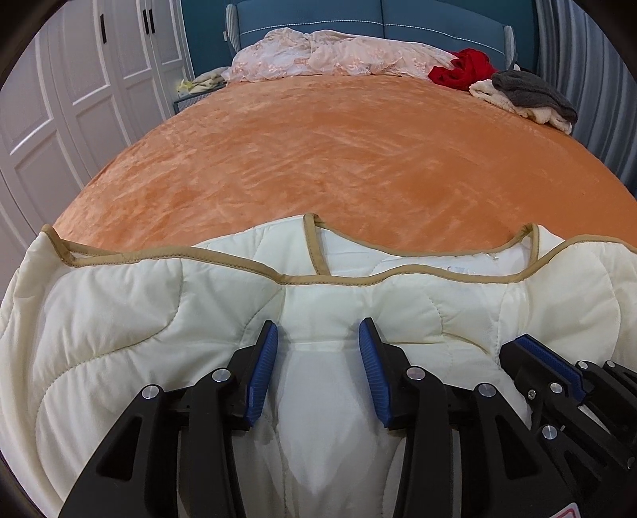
Going straight from the surface at x=254, y=354 to the surface at x=305, y=271 covers 0.060 m.
Measured from the camera, the farther of the surface at x=282, y=261 and the surface at x=254, y=436 is the surface at x=282, y=261.
Between the surface at x=437, y=76 and the surface at x=254, y=436, the distance is 1.282 m.
Between the surface at x=305, y=271 and the surface at x=254, y=354, the one that lies farther from the camera is the surface at x=305, y=271.
Between the surface at x=437, y=76 and the surface at x=358, y=390, the one that lies farther from the camera is the surface at x=437, y=76.
The Euclidean distance from the surface at x=282, y=261 to the surface at x=358, y=390 measures 0.081 m.
In this image, the depth of the surface at x=217, y=344 is roughly 0.105 m.
